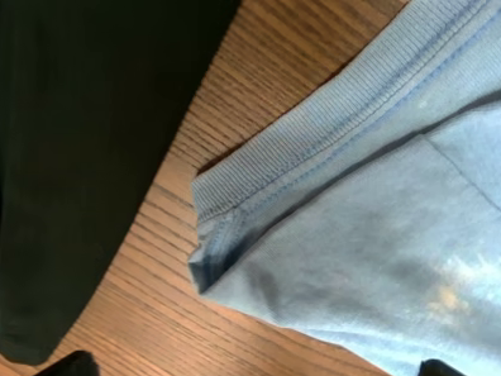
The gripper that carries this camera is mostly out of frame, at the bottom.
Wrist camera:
Left/right offset of the sleeve hem at x=361, y=114 with respect to the end effector (cm)? Roughly is fine. Return JSON. Use signs: + is right.
Answer:
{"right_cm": 4}
Project the fingertip-to-sleeve hem at x=361, y=114 vector onto the approach axis: how long is it (cm)? Roughly is fine. Return JSON.
Answer:
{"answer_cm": 7}
